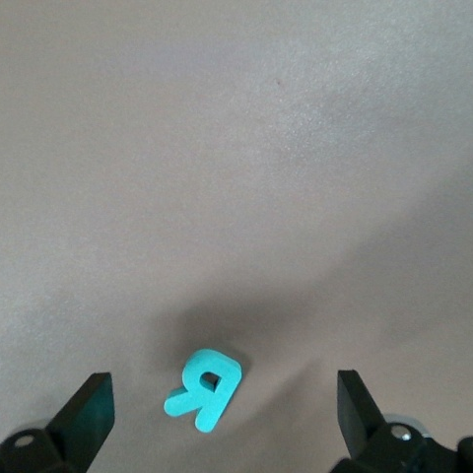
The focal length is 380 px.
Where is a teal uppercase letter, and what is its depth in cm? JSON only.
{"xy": [202, 396], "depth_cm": 17.4}
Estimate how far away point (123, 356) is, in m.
0.18
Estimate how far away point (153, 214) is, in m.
0.18
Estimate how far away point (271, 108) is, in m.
0.18
